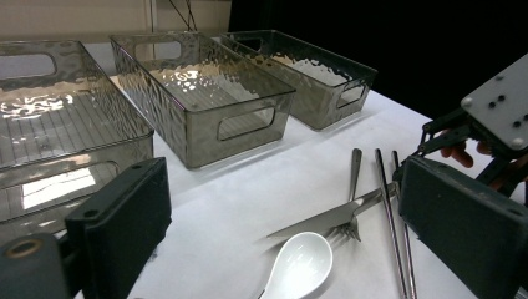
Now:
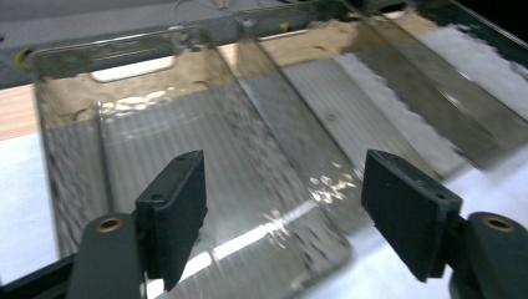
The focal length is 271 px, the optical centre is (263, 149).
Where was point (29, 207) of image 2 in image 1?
out of view
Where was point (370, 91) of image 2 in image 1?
[231, 91]
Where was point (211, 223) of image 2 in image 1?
hidden
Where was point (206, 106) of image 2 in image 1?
[86, 103]
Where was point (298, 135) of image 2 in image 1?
[152, 104]
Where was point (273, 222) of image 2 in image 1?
hidden
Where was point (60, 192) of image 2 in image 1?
out of view
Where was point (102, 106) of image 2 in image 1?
out of view
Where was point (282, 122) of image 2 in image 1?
[145, 103]
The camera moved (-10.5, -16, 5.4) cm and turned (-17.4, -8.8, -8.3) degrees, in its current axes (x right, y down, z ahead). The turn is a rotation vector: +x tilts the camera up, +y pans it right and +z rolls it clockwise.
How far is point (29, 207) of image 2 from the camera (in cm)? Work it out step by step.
Match in image 1: out of view, so can't triangulate
Depth ≈ 22.4 cm
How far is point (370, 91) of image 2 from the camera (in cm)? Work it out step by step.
Match in image 1: (231, 91)
Lens distortion: small
Corrected for the turn = (231, 91) rotated by (17.4, 8.8, 8.3) degrees = (288, -5)
Parallax in y = -5 − 91 = -96 px
Pixels from centre = -5 − 149 = -154 px
Depth = (focal length × move down − pixels from centre × move ahead) / parallax = (271 × (-16) − (-154) × 5.4) / (-96) = (-4336 − (-831.6)) / (-96) = -3504.4 / (-96) = 36.5 cm
